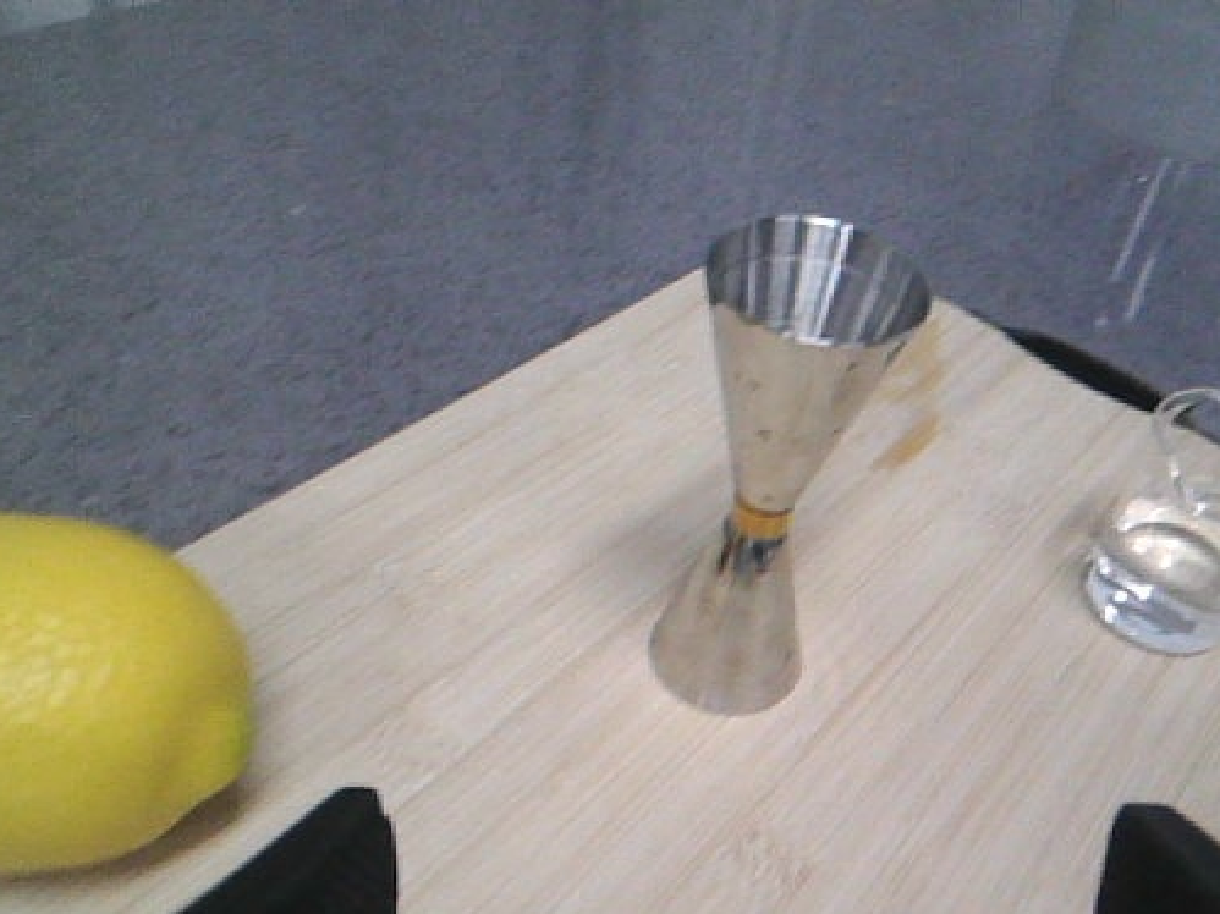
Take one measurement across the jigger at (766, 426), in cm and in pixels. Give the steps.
Physical size ≈ 12.3 cm
Opposite edges: (673, 692), (840, 220)
Apparent size = sqrt((840 - 673)^2 + (692 - 220)^2) = 501 px
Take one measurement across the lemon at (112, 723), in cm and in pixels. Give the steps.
Physical size ≈ 6.2 cm
Opposite edges: (112, 529), (112, 856)
Apparent size = 856 - 529 = 327 px
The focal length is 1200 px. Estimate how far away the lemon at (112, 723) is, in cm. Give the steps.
Distance from the camera = focal length * physical size / apparent size = 1200 * 6.2 / 327 = 22.8 cm
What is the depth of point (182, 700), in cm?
22.4
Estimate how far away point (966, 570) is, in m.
0.36
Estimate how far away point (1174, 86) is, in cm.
72.2
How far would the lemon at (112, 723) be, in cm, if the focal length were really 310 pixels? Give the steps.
Distance from the camera = focal length * physical size / apparent size = 310 * 6.2 / 327 = 5.9 cm
